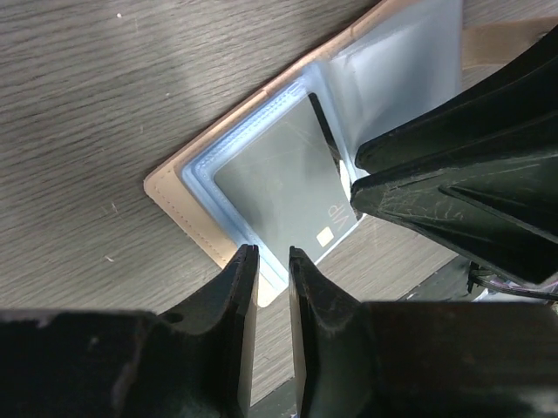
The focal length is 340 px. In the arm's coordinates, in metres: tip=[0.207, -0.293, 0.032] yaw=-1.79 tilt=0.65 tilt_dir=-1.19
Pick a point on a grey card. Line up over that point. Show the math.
Grey card: pixel (282, 183)
Where the gripper would land: (258, 239)
Offset right in the image ≈ 0.013 m
Offset up in the image ≈ 0.026 m
Image right, in the arm's axes = (cos(yaw), sin(yaw)) = (cos(-1.79), sin(-1.79)) = (-0.217, -0.976)
Image up, in the arm's axes = (-sin(yaw), cos(yaw)) = (0.976, -0.217)
Move = offset right * image right + offset up * image up = 0.013 * (-0.217, -0.976) + 0.026 * (0.976, -0.217) = (0.023, -0.018) m
Target = tip + move = (0.207, -0.293) + (0.023, -0.018) = (0.230, -0.311) m
Length of the move = sqrt(0.023^2 + (-0.018)^2) = 0.029 m
Already lined up (within 0.02 m)? 0.029 >= 0.02, so no
